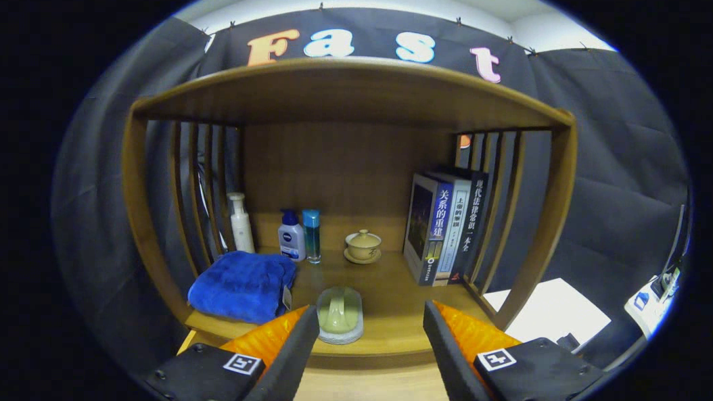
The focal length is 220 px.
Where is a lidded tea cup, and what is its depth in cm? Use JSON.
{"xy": [362, 246], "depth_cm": 49.8}
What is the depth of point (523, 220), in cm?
90.2
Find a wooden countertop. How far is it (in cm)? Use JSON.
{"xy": [392, 293], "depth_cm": 42.2}
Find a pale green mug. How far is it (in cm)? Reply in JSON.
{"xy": [339, 314], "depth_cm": 29.4}
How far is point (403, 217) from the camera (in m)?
0.58
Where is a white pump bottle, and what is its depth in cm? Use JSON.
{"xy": [241, 224], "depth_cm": 45.1}
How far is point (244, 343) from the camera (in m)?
0.08
